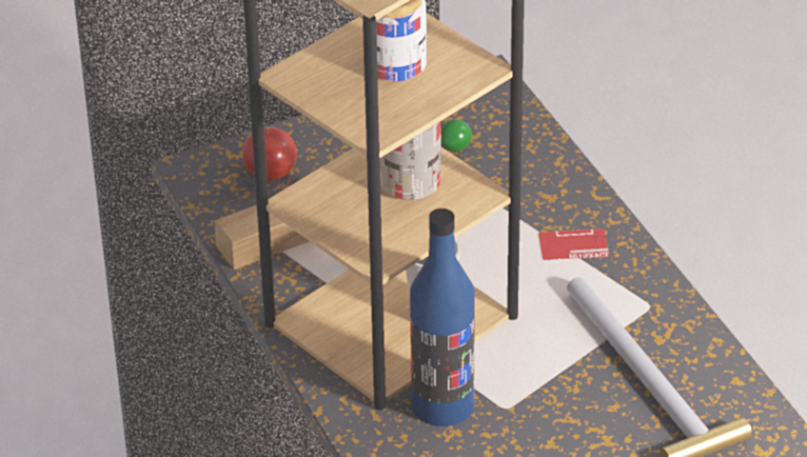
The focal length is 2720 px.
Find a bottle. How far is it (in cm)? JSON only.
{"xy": [442, 330], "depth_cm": 315.5}
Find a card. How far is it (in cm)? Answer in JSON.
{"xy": [573, 244], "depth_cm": 350.2}
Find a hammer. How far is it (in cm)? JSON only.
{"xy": [659, 384], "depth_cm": 327.3}
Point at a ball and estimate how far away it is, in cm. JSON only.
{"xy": [456, 134], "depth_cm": 361.9}
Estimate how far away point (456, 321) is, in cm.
315.0
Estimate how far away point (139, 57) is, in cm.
381.8
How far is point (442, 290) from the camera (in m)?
3.13
